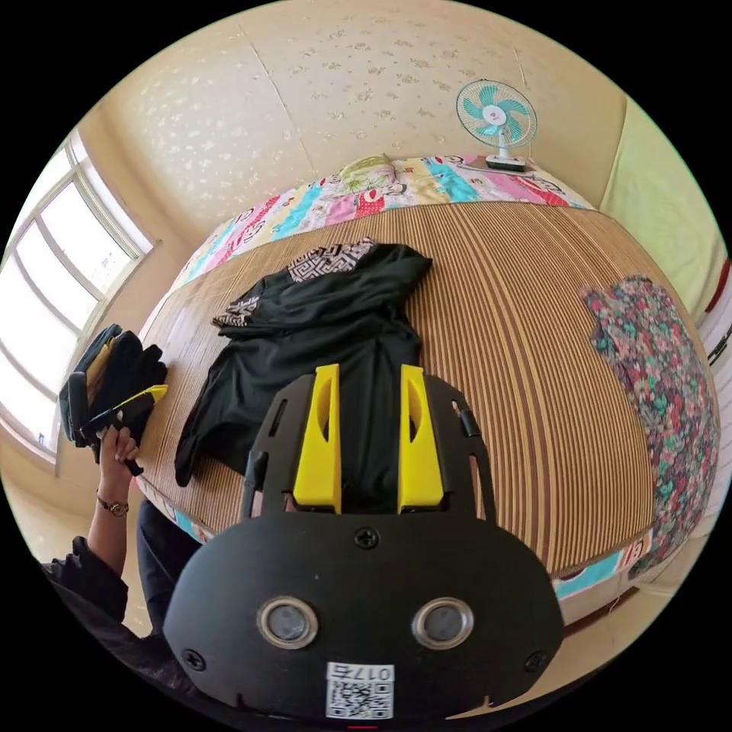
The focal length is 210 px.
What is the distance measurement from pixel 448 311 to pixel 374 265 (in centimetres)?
20.7

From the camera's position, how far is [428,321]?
0.38m

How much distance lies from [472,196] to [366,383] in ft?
2.68

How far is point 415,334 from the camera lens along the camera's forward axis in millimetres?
351

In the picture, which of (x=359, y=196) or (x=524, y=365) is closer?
(x=524, y=365)

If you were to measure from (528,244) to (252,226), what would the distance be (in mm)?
1354

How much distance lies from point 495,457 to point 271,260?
2.778ft

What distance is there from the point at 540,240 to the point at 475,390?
495 mm

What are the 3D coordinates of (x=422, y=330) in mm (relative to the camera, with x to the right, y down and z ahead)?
(98, -74, 370)

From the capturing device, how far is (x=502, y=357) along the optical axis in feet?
1.00

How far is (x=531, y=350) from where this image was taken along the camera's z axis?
0.966 feet

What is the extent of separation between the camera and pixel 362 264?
0.46 m

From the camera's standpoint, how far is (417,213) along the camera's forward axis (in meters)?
0.58

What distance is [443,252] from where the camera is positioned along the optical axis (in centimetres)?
45.5

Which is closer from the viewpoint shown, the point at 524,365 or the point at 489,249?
the point at 524,365

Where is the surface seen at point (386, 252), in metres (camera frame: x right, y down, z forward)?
(0.048, -0.284, 0.465)

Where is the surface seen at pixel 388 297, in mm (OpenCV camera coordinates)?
(39, -136, 379)

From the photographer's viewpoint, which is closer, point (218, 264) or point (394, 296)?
point (394, 296)

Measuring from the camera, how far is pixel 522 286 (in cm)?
35.3

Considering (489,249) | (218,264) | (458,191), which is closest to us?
(489,249)

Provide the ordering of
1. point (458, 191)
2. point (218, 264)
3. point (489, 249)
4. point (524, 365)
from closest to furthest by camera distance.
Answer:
point (524, 365), point (489, 249), point (458, 191), point (218, 264)

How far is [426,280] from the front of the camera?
0.42 meters

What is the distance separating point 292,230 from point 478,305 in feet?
2.69
